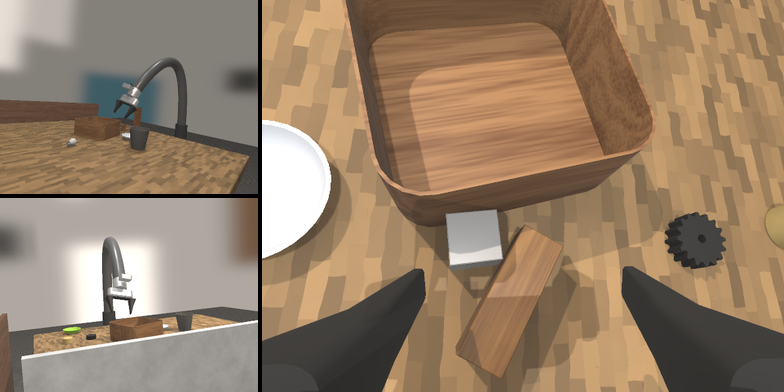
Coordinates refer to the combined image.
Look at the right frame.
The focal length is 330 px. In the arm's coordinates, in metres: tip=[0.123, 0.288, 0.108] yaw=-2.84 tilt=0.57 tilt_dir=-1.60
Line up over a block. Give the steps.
Block: at (508, 301)
Where the gripper would land: (506, 287)
Error right in the picture ≈ 0.002 m
Error up in the picture ≈ -0.008 m
Picture right, in the arm's axes = (cos(yaw), sin(yaw)) = (cos(-2.84), sin(-2.84)) = (-0.955, -0.297)
Picture up, in the arm's axes = (-sin(yaw), cos(yaw)) = (0.297, -0.955)
Move = error right · picture right + error up · picture up = 0.002 · (-0.955, -0.297) + (-0.008) · (0.297, -0.955) = (-0.004, 0.007) m
Goal = tip + move = (0.123, 0.288) + (-0.004, 0.007) = (0.119, 0.295) m
Distance to move = √((-0.004)² + 0.007²) = 0.008 m
Lined up to begin with (within 0.02 m)? 0.008 < 0.02, so yes
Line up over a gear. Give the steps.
Gear: at (695, 241)
Where the gripper would land: (506, 287)
Error right in the picture ≈ 0.150 m
Error up in the picture ≈ 0.034 m
Picture right, in the arm's axes = (cos(yaw), sin(yaw)) = (cos(-2.84), sin(-2.84)) = (-0.955, -0.297)
Picture up, in the arm's axes = (-sin(yaw), cos(yaw)) = (0.297, -0.955)
Move = error right · picture right + error up · picture up = 0.150 · (-0.955, -0.297) + 0.034 · (0.297, -0.955) = (-0.133, -0.077) m
Goal = tip + move = (0.123, 0.288) + (-0.133, -0.077) = (-0.010, 0.211) m
Distance to move = √((-0.133)² + (-0.077)²) = 0.154 m
Lined up to begin with (within 0.02 m)? 0.154 ≥ 0.02, so no
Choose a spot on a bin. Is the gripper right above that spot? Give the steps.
Bin: at (494, 100)
Where the gripper would land: (506, 287)
Error right in the picture ≈ -0.005 m
Error up in the picture ≈ 0.149 m
Picture right, in the arm's axes = (cos(yaw), sin(yaw)) = (cos(-2.84), sin(-2.84)) = (-0.955, -0.297)
Picture up, in the arm's axes = (-sin(yaw), cos(yaw)) = (0.297, -0.955)
Move = error right · picture right + error up · picture up = -0.005 · (-0.955, -0.297) + 0.149 · (0.297, -0.955) = (0.049, -0.141) m
Goal = tip + move = (0.123, 0.288) + (0.049, -0.141) = (0.172, 0.147) m
Distance to move = √(0.049² + (-0.141)²) = 0.149 m
Lined up (within 0.02 m)? 0.149 ≥ 0.02, so no
